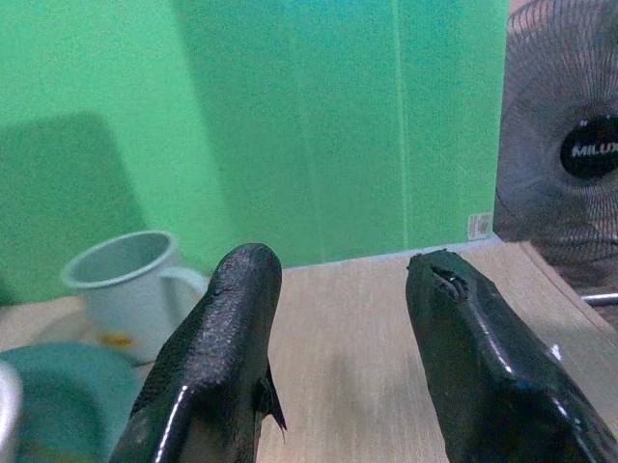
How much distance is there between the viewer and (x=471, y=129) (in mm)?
350

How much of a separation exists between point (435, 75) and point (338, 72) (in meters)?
0.082

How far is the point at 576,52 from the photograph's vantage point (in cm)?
56.7

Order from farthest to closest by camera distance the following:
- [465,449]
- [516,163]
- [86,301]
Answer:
[516,163] > [86,301] > [465,449]

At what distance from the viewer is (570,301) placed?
296 mm

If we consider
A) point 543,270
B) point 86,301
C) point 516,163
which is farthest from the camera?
point 516,163

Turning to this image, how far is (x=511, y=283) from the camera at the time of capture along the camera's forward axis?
32.8 centimetres

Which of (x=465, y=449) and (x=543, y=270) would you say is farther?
(x=543, y=270)

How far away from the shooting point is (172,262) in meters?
0.289

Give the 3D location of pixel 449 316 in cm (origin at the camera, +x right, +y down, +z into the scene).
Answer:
(2.6, 1.6, 7.3)

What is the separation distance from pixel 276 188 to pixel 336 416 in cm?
20.8

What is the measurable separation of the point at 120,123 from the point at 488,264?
13.72 inches

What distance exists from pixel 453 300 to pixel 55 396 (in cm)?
27.9

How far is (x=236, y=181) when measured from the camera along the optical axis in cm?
36.6

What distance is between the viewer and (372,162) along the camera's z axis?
1.186 feet

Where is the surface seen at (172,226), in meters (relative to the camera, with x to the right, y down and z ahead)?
(-0.135, -0.006, 0.383)

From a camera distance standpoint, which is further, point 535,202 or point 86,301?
point 535,202

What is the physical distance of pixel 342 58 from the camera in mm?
320

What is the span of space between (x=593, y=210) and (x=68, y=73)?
0.746 metres

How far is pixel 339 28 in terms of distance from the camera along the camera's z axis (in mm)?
310

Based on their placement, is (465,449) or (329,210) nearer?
(465,449)

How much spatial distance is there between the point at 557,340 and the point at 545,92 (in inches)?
18.19

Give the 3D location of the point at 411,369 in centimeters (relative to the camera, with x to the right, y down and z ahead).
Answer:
(6.6, 9.0, 25.8)
